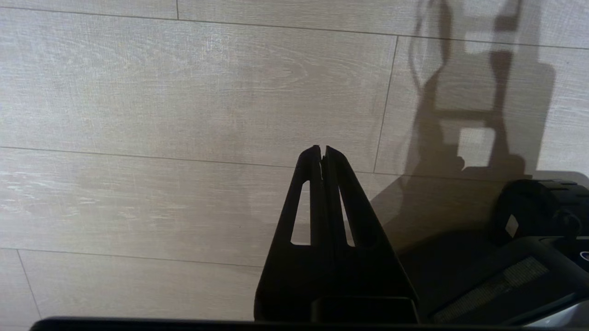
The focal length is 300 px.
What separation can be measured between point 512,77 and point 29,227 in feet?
2.66

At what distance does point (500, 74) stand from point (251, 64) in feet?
1.11

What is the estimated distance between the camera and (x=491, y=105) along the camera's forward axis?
0.42m

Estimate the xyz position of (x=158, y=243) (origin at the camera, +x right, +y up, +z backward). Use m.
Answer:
(-0.244, -0.135, -0.528)

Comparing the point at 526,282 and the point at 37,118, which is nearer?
the point at 526,282

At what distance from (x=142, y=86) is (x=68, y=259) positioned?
37.5 cm

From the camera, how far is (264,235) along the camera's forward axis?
513 mm

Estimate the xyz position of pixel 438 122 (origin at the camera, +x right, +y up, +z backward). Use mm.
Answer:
(206, 66, -431)

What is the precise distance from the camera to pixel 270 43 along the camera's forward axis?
0.40 meters

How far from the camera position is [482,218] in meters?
0.49

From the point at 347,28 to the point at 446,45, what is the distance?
0.13 m

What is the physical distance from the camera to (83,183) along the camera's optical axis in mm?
489

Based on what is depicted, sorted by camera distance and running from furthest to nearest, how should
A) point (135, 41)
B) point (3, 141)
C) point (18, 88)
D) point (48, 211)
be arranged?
1. point (48, 211)
2. point (3, 141)
3. point (18, 88)
4. point (135, 41)

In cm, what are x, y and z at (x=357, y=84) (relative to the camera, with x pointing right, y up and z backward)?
(8.5, 11.5, -41.5)

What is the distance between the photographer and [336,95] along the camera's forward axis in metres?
0.42

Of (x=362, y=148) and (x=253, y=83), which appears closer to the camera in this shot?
(x=253, y=83)

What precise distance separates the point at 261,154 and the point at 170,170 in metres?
0.15

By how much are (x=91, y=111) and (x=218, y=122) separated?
190 millimetres

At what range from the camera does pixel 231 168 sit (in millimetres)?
468

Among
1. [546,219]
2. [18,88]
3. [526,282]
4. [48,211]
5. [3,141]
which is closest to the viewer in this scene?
[526,282]

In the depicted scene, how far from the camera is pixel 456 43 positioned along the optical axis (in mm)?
391

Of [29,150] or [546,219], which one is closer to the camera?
[546,219]

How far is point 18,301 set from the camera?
596 millimetres
